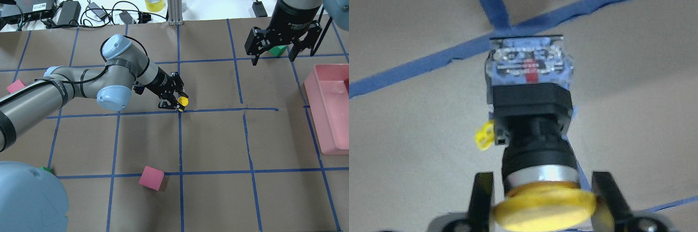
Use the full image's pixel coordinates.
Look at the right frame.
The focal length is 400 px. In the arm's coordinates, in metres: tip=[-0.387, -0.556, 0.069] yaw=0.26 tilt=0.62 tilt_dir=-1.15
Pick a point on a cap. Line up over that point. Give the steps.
Cap: at (543, 209)
Spot straight below the gripper: (543, 191)
Error right in the image: about -0.003 m
Error up in the image: about 0.023 m, after correcting for the viewing angle (in raw pixels, the point is below the landing spot)
Image right, in the arm's axes = (cos(yaw), sin(yaw)) = (cos(0.26), sin(0.26)) = (0.966, 0.257)
Image up, in the arm's axes = (-sin(yaw), cos(yaw)) = (-0.257, 0.966)
Move = error right * image right + error up * image up = -0.003 * (0.966, 0.257) + 0.023 * (-0.257, 0.966) = (-0.009, 0.021) m
Target = tip + move = (-0.387, -0.556) + (-0.009, 0.021) = (-0.396, -0.535) m
Length of the move = sqrt((-0.009)^2 + 0.021^2) = 0.023 m
Lined up to begin with (within 0.02 m)? 0.023 >= 0.02, so no
